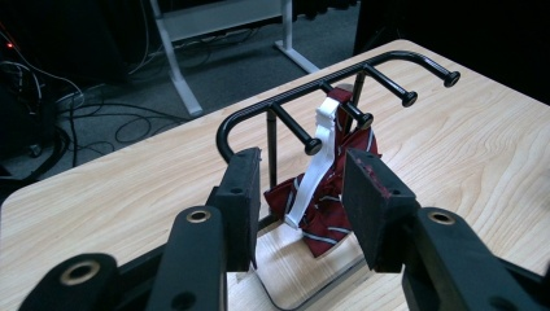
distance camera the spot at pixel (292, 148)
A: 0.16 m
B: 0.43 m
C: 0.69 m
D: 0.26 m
B
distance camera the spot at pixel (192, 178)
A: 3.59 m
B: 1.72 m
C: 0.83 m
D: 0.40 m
D
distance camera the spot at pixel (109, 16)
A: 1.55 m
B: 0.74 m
A
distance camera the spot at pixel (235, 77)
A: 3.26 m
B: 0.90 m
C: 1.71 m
C
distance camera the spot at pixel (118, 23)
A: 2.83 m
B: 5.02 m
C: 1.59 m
C
